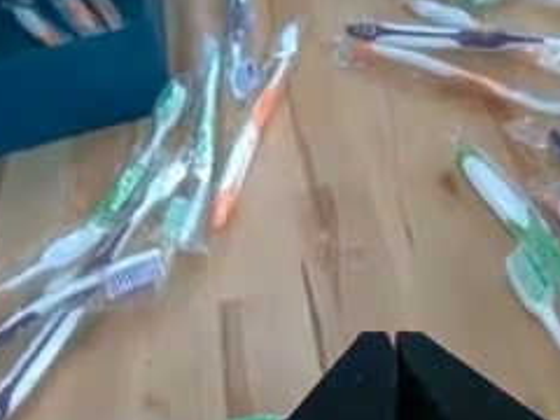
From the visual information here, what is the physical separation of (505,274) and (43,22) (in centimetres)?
42.4

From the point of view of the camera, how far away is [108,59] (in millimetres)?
463

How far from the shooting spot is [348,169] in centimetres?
41.7

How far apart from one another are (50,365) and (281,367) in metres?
0.112

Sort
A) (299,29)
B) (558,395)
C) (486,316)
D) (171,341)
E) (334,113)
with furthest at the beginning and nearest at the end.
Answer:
(299,29), (334,113), (171,341), (486,316), (558,395)

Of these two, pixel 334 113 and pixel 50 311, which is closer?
pixel 50 311

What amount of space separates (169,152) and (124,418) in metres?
0.172

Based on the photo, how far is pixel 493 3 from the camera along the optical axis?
0.490 meters

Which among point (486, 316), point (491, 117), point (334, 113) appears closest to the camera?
point (486, 316)

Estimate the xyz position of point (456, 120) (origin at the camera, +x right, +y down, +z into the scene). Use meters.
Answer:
(0.100, -0.050, 0.425)

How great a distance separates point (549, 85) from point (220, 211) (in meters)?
0.196

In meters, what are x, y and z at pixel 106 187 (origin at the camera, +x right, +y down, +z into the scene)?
(-0.101, -0.013, 0.454)

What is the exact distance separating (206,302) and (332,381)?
289mm

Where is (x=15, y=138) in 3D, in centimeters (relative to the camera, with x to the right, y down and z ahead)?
(-16.6, -4.5, 49.4)

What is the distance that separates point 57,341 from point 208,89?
0.193 metres

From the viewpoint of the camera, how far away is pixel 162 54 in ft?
1.580

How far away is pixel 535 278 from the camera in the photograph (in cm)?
32.8

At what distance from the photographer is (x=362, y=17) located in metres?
0.520

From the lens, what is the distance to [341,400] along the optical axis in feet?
0.266

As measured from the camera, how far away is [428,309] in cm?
33.9

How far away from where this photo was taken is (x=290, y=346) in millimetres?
343

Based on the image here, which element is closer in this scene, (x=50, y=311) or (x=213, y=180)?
(x=50, y=311)

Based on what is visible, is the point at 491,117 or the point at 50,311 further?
the point at 491,117
